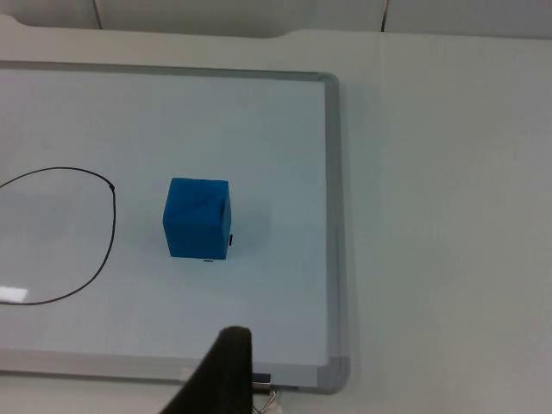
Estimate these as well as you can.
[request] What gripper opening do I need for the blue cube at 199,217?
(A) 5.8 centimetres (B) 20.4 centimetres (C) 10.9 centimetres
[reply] A
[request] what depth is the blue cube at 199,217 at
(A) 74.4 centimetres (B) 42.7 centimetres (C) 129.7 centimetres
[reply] B
